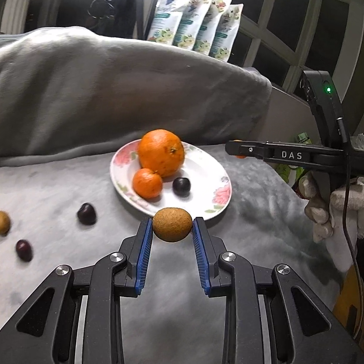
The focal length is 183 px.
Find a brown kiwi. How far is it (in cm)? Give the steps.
Position in the image: (172, 224)
Edges: (152, 224), (192, 224)
Size in the image = 192 - 152 = 40 px
True size ≈ 2.6 cm
Depth = focal length * true size / size in the image = 183 * 2.6 / 40 = 11.9 cm
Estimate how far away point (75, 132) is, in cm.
26.2
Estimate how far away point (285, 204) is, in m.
0.306
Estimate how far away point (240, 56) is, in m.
1.125
